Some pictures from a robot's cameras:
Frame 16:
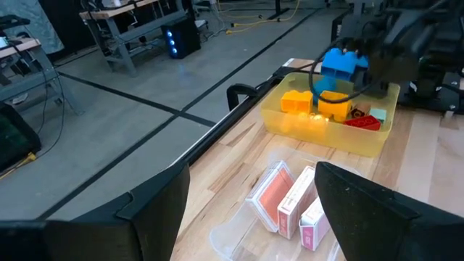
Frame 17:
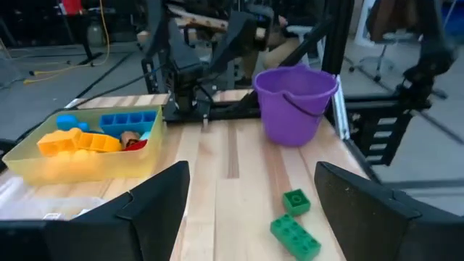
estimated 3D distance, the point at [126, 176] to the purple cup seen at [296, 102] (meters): 0.34
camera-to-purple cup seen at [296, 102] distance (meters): 0.41
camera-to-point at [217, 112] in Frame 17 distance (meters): 0.61
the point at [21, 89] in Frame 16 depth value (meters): 2.25
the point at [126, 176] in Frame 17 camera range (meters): 0.45
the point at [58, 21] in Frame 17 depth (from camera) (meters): 4.44
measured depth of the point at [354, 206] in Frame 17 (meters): 0.08
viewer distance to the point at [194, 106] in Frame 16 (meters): 2.45
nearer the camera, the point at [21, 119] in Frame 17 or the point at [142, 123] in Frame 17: point at [142, 123] in Frame 17
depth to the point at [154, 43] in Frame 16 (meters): 3.65
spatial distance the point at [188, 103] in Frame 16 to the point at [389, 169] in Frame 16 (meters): 2.27
